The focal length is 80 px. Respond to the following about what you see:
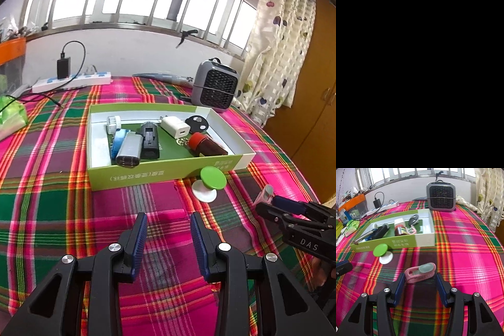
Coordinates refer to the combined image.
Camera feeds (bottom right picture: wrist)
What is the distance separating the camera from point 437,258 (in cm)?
14.8

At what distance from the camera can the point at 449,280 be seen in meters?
0.118

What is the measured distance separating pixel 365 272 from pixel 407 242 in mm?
118

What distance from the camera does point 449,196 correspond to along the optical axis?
235 mm

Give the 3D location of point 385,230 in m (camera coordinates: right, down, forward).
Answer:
(-0.106, -0.066, 0.221)

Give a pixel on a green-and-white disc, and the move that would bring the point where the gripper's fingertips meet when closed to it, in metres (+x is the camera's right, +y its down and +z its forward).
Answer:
[381,250], offset (-0.072, -0.044, 0.011)

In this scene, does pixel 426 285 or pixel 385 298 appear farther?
pixel 426 285

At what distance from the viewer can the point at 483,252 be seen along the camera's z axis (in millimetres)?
141

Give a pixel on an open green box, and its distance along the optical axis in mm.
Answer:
(405,242), 160 mm

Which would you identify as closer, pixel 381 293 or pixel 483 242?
pixel 381 293

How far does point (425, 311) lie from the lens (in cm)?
9.0

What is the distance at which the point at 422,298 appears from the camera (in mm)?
104

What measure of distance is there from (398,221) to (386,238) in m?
0.095

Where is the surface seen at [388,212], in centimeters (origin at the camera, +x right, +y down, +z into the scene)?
(-16.6, -20.8, 35.9)

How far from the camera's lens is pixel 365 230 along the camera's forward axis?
242 mm

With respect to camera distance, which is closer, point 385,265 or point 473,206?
point 385,265

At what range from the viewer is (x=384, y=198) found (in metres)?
0.555

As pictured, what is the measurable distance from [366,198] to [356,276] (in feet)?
2.629

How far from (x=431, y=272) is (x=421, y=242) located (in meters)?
0.069

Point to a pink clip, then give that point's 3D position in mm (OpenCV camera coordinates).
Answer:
(411, 275), at (-13, 35, 114)
